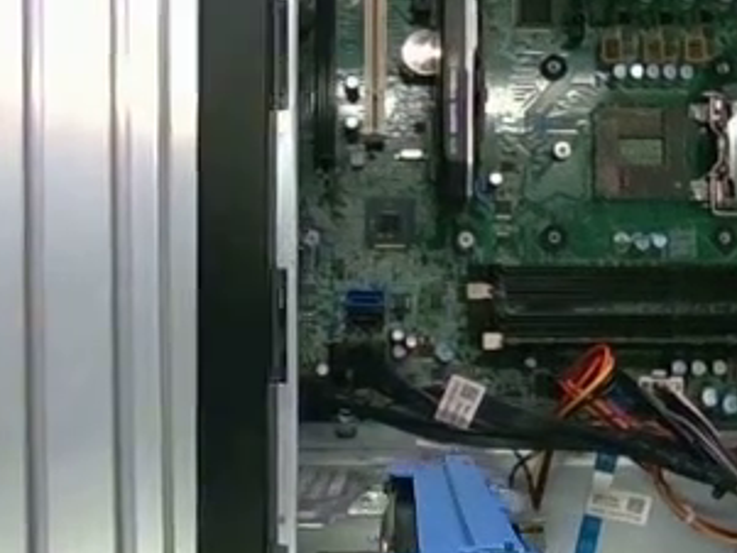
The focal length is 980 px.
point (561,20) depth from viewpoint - 433 millimeters
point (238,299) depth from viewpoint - 265 millimeters
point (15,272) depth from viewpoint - 446 millimeters
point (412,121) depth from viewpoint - 429 millimeters
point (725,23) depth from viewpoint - 432 millimeters
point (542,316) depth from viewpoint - 410 millimeters
